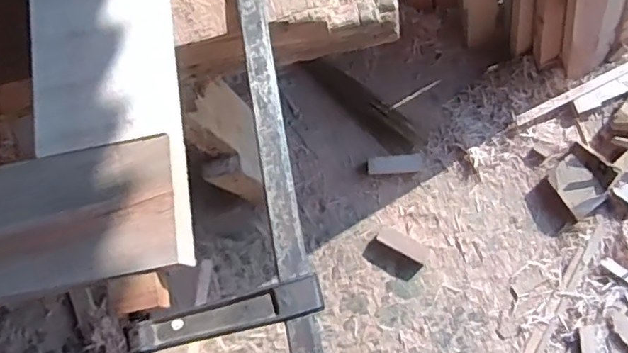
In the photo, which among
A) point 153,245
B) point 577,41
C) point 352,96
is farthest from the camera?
point 352,96

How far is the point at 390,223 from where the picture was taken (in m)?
1.226

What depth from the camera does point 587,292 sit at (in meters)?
1.109

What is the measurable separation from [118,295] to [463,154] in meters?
0.892

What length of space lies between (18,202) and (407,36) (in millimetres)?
957

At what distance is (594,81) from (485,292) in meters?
0.533

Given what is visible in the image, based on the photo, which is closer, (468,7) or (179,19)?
(179,19)

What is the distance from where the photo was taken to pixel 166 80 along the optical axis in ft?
1.841

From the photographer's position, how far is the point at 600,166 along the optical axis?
112.0cm

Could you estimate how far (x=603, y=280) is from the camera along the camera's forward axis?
3.622 feet

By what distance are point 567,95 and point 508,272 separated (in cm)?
42.0

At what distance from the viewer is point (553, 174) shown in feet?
3.830

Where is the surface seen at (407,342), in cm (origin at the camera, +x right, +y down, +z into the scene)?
(19.9, 34.2, 116.7)

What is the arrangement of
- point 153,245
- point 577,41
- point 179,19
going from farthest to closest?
point 577,41 > point 179,19 > point 153,245

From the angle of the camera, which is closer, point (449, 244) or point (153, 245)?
point (153, 245)

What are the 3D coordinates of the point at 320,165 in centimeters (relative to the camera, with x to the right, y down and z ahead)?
(1.9, -2.5, 128.1)

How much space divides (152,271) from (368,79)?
92.6cm

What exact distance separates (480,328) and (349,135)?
0.503 meters

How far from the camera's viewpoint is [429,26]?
1.279m

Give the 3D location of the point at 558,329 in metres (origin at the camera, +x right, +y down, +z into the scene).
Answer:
(0.500, 0.315, 1.106)

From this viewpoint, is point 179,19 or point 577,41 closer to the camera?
point 179,19

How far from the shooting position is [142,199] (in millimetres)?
512

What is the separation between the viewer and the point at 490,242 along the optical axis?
1182mm
